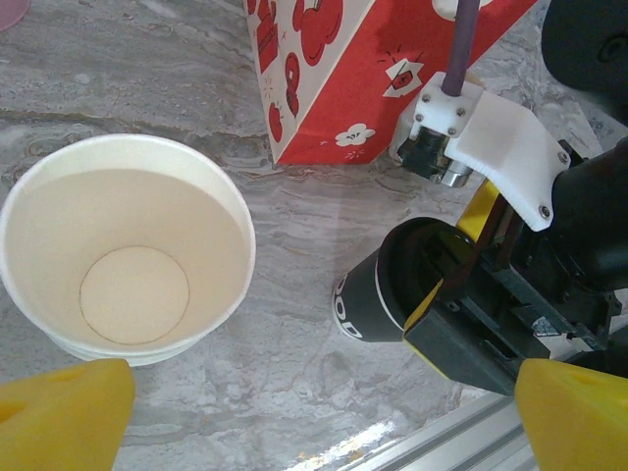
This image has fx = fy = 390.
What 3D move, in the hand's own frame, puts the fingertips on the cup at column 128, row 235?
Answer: Left by 114 mm, down by 24 mm, forward by 132 mm.
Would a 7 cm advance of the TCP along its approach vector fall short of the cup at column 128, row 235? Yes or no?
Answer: Yes.
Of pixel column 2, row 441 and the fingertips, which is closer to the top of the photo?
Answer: The fingertips.
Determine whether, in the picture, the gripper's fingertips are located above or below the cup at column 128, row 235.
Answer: Below.
